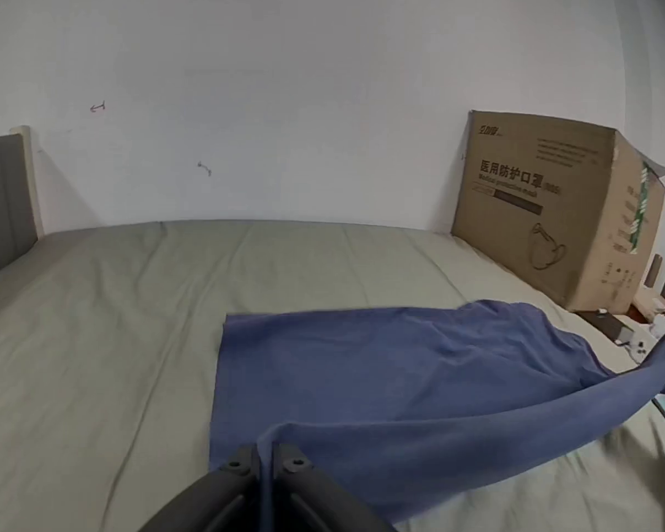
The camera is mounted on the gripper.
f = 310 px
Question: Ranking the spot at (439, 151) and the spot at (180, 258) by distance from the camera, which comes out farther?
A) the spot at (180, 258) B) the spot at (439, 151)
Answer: B

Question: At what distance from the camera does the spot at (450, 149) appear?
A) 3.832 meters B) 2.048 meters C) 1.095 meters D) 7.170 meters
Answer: C

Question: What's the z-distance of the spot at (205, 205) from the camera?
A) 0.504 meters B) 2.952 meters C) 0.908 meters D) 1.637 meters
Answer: C

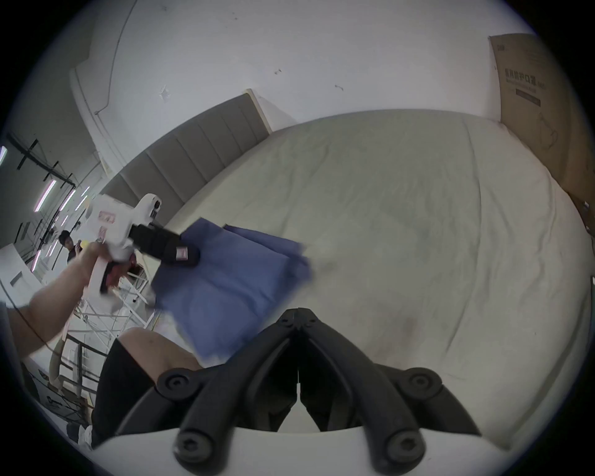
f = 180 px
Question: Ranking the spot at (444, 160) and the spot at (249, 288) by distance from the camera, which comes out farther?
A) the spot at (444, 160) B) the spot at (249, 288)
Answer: A

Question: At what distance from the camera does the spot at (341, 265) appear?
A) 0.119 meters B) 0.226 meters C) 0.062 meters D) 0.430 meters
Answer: B

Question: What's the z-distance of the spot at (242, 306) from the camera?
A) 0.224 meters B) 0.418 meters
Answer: A

